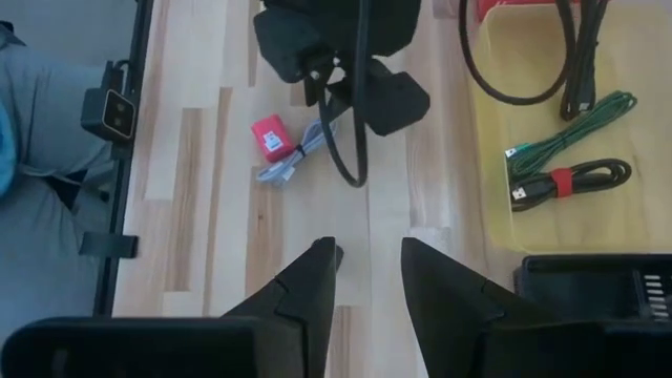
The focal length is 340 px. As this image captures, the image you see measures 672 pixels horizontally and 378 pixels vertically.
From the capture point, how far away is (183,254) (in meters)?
0.37

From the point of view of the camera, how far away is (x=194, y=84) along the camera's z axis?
16.33 inches

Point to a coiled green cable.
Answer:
[566, 139]

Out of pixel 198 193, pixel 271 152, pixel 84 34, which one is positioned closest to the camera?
pixel 271 152

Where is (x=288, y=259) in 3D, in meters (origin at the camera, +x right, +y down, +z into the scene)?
(-0.052, 0.074, 0.366)

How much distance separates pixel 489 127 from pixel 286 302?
0.39 metres

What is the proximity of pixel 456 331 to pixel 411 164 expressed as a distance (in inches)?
12.85

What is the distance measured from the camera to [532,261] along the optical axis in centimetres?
30.1

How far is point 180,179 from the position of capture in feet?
1.28

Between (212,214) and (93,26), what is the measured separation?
34.8 cm

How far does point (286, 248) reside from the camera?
36.8 centimetres

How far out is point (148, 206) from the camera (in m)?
0.38

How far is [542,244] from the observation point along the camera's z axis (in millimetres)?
360

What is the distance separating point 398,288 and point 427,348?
281 millimetres

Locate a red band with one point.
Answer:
[565, 182]

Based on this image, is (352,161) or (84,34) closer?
(352,161)

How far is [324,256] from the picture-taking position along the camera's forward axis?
8.9 centimetres

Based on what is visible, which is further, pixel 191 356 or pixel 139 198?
pixel 139 198

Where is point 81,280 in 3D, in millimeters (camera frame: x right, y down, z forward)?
(-297, 104, 392)
